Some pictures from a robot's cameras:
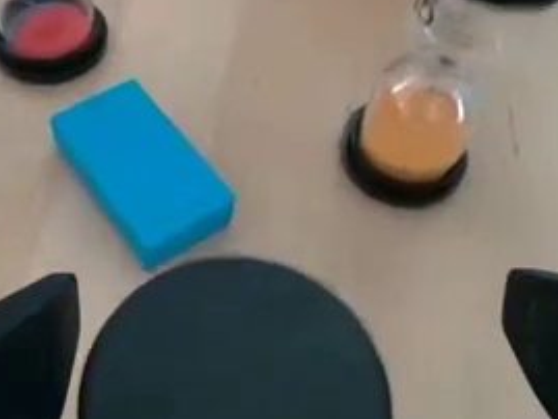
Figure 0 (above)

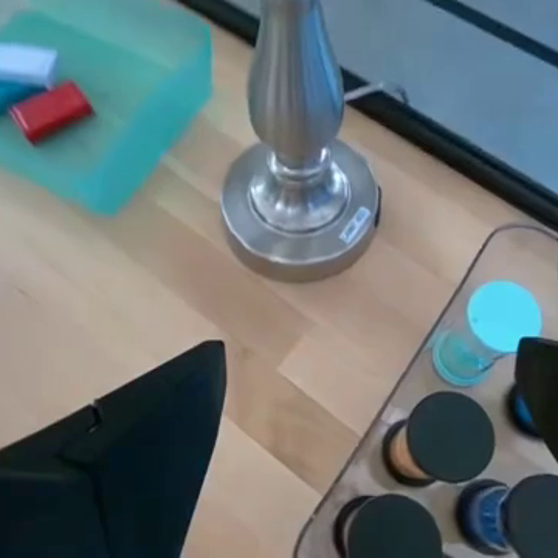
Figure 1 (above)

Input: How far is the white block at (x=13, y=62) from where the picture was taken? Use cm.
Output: 44.8 cm
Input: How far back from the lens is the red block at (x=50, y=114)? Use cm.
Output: 44.6 cm
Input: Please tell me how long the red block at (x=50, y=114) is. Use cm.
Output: 6.3 cm
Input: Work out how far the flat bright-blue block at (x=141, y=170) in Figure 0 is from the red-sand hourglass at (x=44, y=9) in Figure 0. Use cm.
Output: 8.0 cm
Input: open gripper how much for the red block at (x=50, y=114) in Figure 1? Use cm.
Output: 3.7 cm
